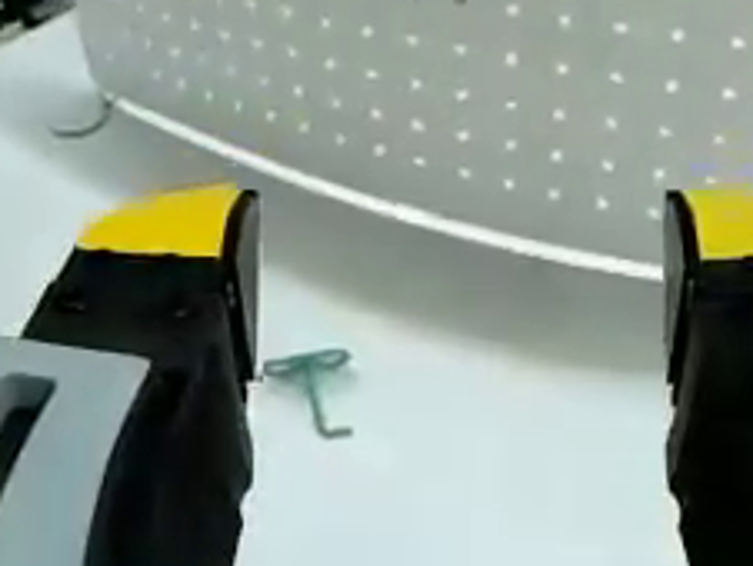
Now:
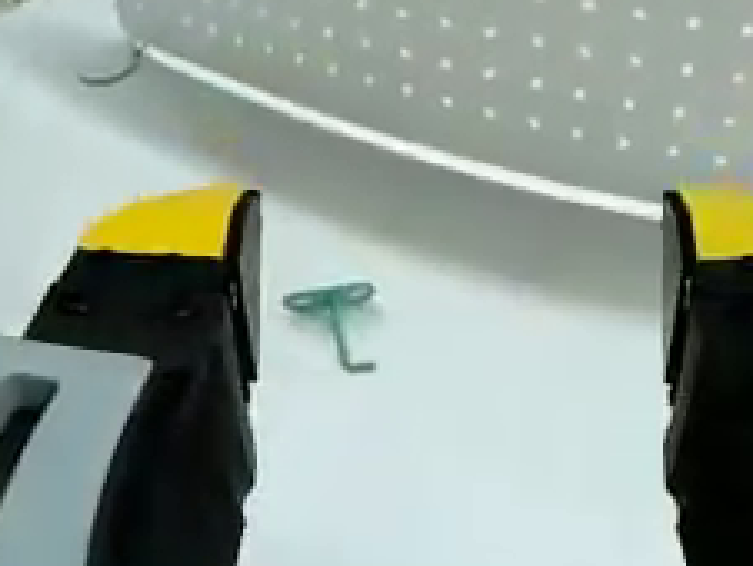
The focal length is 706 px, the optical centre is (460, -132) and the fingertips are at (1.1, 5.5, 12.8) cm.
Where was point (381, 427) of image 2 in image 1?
[364, 487]
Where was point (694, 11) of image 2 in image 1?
[672, 74]
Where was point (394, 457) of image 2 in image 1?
[376, 521]
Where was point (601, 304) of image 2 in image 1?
[588, 367]
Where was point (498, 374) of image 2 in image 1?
[480, 438]
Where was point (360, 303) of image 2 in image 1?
[336, 369]
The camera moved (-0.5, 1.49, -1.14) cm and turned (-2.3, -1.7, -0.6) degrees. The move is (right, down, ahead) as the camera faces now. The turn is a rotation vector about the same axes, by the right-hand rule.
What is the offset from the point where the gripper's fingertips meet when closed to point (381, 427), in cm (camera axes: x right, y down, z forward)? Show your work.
Same point in image 1: (364, 487)
Lens distortion: too large to triangulate
Depth ≈ 22.2 cm
Right of the camera ≈ -3.3 cm
Down from the camera ≈ 23.1 cm
Offset = (right, down, depth) - fingertips = (-3.3, 23.1, 22.2) - (1.1, 5.5, 12.8) = (-4.4, 17.6, 9.4) cm
If I closed now, would that point be between the fingertips? no
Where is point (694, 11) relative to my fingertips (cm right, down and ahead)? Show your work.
Same point in image 1: (672, 74)
Lens distortion: too large to triangulate
Depth ≈ 30.4 cm
Right of the camera ≈ 10.6 cm
Down from the camera ≈ 6.5 cm
Offset = (right, down, depth) - fingertips = (10.6, 6.5, 30.4) - (1.1, 5.5, 12.8) = (9.5, 1.0, 17.6) cm
If I closed now, would that point be between the fingertips? no
